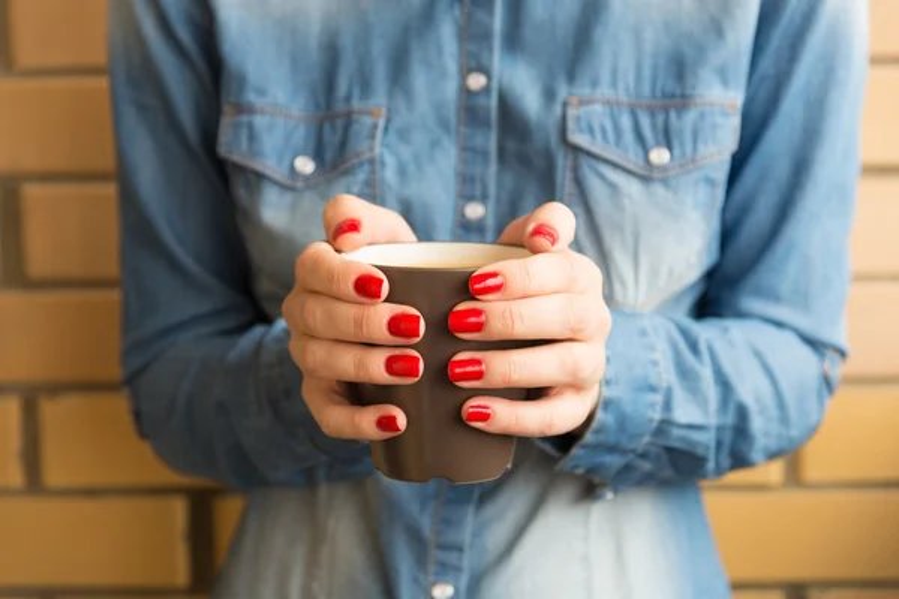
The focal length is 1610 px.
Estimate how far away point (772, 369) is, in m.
0.996
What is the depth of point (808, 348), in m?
1.023
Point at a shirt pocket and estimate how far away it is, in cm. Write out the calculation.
Pixel: (648, 189)
Edge pixels: (642, 309), (654, 101)
Apparent span = sqrt((654 - 642)^2 + (309 - 101)^2) = 208 px
Real span ≈ 13.3 cm
Depth = focal length * real span / apparent span = 1610 * 13.3 / 208 = 102.9 cm
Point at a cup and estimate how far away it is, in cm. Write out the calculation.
Pixel: (436, 348)
Edge pixels: (430, 243), (442, 476)
Apparent span = sqrt((442 - 430)^2 + (476 - 243)^2) = 233 px
Real span ≈ 12.3 cm
Depth = focal length * real span / apparent span = 1610 * 12.3 / 233 = 85.0 cm
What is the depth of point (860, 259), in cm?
126.2
